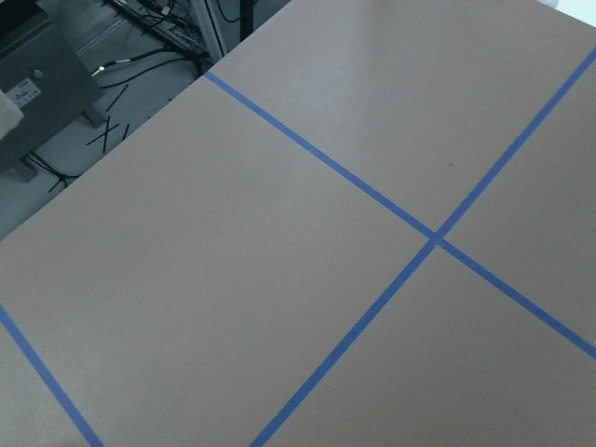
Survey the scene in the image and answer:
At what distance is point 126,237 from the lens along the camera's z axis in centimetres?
53.2

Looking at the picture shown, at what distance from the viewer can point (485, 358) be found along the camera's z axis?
1.414 ft

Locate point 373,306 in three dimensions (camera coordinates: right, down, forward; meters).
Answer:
(0.081, 0.088, 0.464)

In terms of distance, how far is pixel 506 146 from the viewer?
0.526 m

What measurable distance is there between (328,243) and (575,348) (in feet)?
0.887

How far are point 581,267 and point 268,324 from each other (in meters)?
0.338

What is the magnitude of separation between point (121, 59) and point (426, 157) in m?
1.423

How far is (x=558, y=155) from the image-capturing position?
51.4 centimetres

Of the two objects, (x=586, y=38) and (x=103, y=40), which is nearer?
(x=586, y=38)

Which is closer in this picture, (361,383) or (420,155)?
(361,383)

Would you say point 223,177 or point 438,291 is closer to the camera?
point 438,291

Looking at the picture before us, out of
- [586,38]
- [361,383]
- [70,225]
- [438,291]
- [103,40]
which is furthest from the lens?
[103,40]

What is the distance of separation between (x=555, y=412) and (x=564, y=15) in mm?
528

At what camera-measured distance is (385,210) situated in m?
0.509

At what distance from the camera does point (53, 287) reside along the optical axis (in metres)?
0.515

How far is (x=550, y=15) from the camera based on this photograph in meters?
0.606

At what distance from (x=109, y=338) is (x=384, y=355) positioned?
30.1 cm

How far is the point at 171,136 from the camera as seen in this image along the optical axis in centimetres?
58.8

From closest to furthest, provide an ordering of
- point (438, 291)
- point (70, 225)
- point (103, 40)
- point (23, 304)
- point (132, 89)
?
point (438, 291) < point (23, 304) < point (70, 225) < point (132, 89) < point (103, 40)

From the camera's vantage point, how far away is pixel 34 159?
1.417 meters

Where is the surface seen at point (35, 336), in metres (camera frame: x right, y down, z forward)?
(-0.300, 0.127, 0.493)

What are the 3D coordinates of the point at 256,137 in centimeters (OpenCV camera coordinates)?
(-5.5, -11.7, 57.3)

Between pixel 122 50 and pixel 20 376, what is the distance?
1425 millimetres
